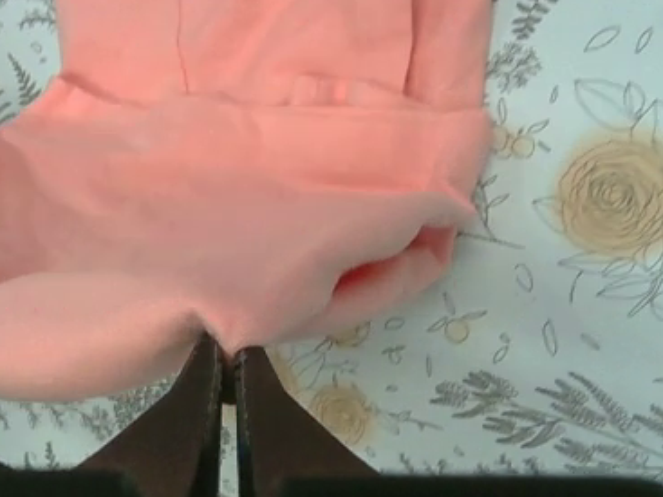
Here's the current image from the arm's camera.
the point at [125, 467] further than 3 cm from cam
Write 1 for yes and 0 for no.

1

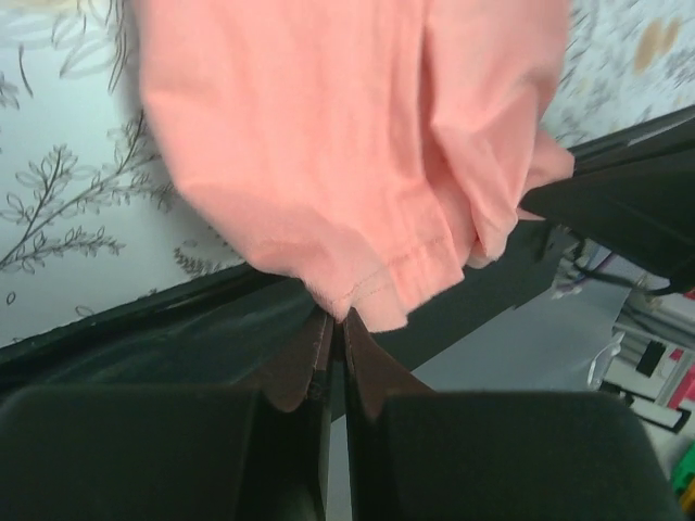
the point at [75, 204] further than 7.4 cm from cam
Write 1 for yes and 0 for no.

1

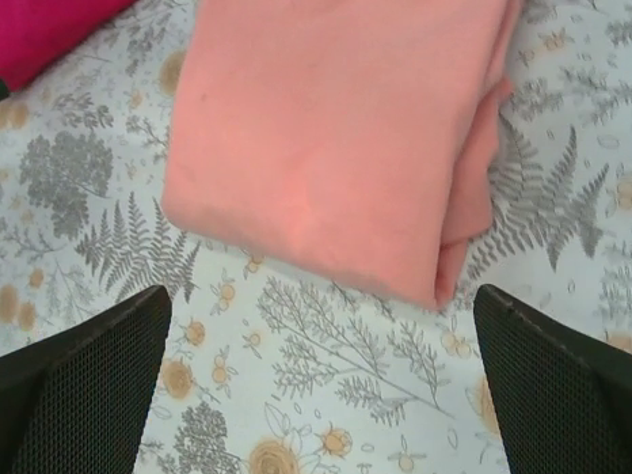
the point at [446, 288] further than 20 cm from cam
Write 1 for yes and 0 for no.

1

